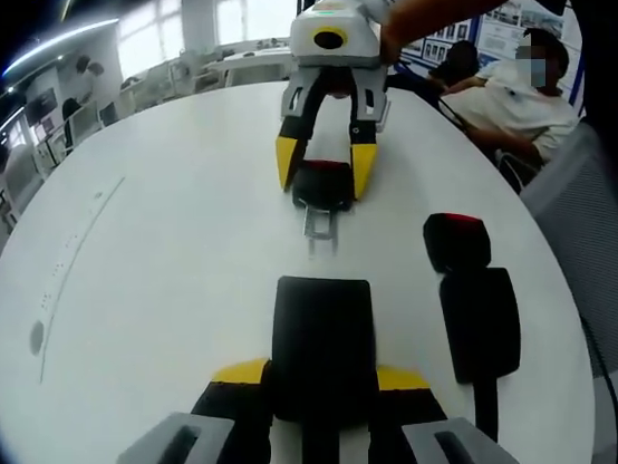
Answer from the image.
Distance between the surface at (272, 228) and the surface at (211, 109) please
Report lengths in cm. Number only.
38.3
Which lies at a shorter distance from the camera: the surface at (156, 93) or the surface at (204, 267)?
surface at (204, 267)
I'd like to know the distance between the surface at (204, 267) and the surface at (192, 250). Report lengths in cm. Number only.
2.2
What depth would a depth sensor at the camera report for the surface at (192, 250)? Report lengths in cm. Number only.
17.5
